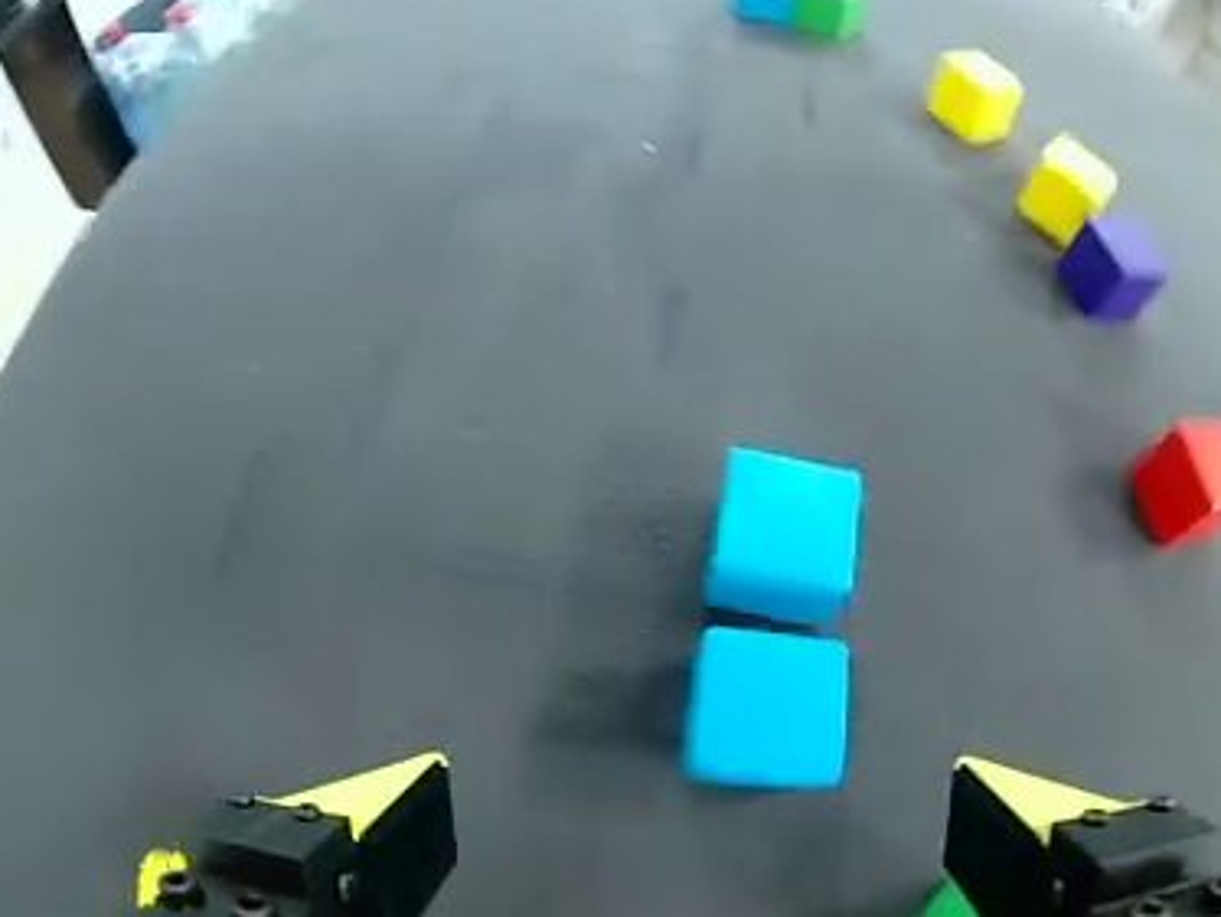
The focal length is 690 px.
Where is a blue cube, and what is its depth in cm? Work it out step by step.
Position in the image: (772, 690)
Opposite edges: (692, 703), (845, 717)
Apparent span = sqrt((845 - 692)^2 + (717 - 703)^2) = 154 px
Real span ≈ 3.1 cm
Depth = focal length * real span / apparent span = 690 * 3.1 / 154 = 13.9 cm
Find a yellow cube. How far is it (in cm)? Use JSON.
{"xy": [1069, 190], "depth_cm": 23.0}
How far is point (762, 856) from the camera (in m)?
0.147
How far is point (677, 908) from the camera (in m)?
0.140
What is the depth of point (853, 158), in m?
0.256
